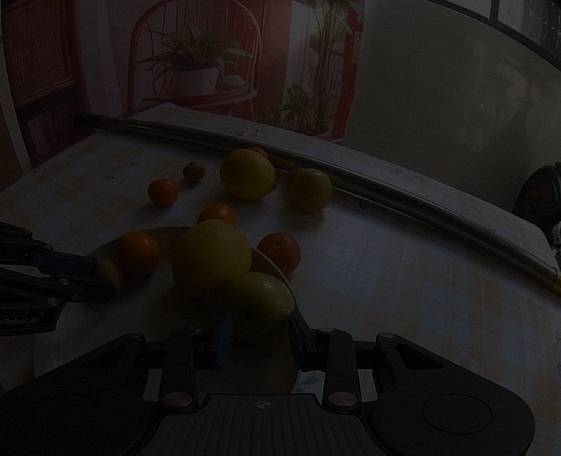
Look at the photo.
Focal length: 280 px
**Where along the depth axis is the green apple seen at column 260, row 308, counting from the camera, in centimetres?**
The depth of the green apple seen at column 260, row 308 is 14.7 cm.

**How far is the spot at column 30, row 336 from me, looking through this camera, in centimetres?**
Measured from the camera, the spot at column 30, row 336 is 15.5 cm away.

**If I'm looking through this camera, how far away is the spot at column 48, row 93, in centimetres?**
Relative to the camera, the spot at column 48, row 93 sits at a depth of 45.7 cm.

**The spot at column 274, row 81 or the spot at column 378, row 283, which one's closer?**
Between the spot at column 378, row 283 and the spot at column 274, row 81, the one closer to the camera is the spot at column 378, row 283.

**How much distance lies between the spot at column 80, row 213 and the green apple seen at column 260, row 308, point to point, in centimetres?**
The distance from the spot at column 80, row 213 to the green apple seen at column 260, row 308 is 27.1 cm.

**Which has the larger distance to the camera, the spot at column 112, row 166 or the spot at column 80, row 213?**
Between the spot at column 112, row 166 and the spot at column 80, row 213, the one lying at greater depth is the spot at column 112, row 166.

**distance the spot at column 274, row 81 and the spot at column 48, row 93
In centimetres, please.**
Between the spot at column 274, row 81 and the spot at column 48, row 93, the distance is 71.3 cm.

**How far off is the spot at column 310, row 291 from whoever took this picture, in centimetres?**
The estimated depth of the spot at column 310, row 291 from the camera is 22.9 cm.

